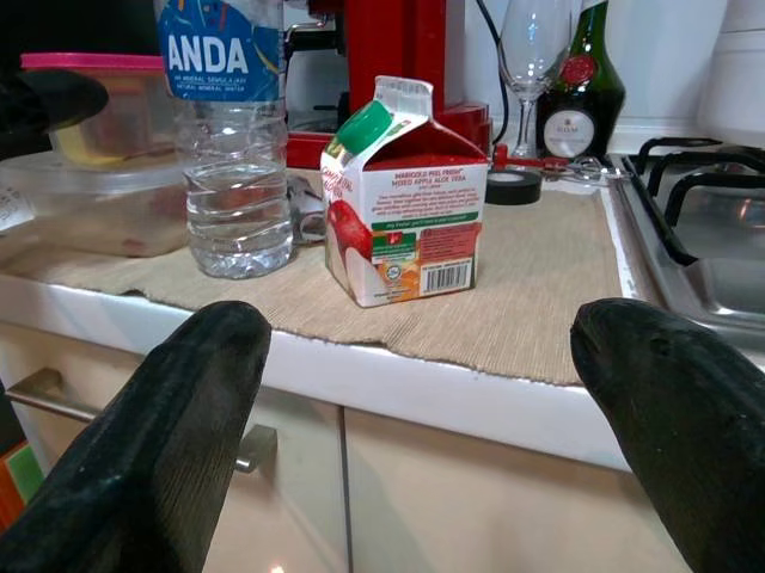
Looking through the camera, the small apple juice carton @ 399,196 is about 23 centimeters away.
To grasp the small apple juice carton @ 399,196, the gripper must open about 8 centimeters.
